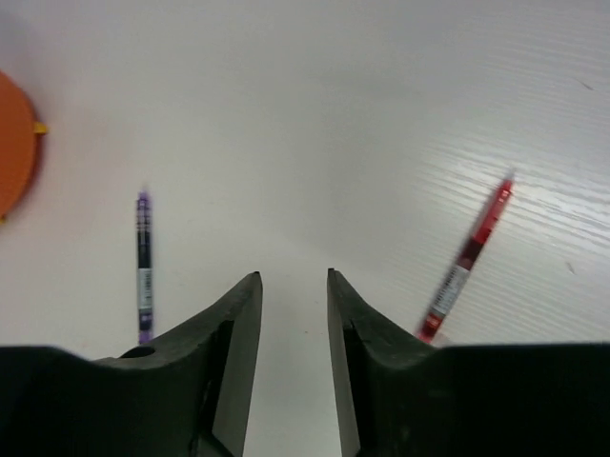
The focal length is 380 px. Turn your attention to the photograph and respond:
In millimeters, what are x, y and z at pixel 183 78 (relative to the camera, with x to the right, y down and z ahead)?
(-94, -116, 284)

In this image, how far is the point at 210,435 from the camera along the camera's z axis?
0.081 metres

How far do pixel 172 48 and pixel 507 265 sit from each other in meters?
0.283

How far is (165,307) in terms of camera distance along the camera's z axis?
276mm

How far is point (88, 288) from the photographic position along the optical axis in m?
0.294

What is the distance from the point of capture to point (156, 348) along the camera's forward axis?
0.251ft

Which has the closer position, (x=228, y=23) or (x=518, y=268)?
(x=518, y=268)

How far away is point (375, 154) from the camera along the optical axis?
245mm

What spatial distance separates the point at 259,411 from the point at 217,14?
0.288 m

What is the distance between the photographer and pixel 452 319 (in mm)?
227

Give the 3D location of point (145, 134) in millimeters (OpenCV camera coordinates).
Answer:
(-125, -75, 289)

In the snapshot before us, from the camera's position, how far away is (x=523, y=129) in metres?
0.223

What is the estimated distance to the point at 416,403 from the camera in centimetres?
4.7

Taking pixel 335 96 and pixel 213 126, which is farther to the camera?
pixel 213 126

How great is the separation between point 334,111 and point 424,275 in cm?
12.3

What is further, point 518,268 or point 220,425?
point 518,268

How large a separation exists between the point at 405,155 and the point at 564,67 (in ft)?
0.341

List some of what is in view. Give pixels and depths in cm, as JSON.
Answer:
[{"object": "blurred red pen", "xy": [467, 260], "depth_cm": 22.3}, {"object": "dark blue pen", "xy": [144, 268], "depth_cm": 28.0}]
